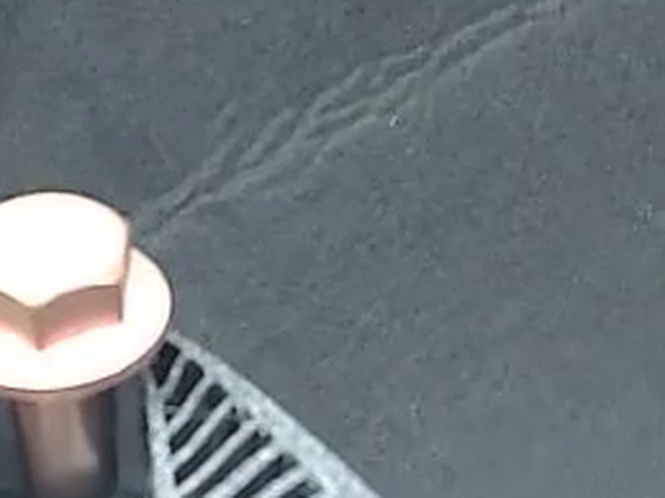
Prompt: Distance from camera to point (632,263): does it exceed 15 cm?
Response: yes

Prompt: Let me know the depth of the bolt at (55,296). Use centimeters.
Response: 10.2 cm

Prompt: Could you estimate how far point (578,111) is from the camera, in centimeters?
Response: 33.5 cm

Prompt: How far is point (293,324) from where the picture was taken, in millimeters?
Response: 301 mm

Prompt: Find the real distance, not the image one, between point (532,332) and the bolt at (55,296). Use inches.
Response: 9.3 in

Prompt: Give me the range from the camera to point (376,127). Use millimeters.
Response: 314 mm

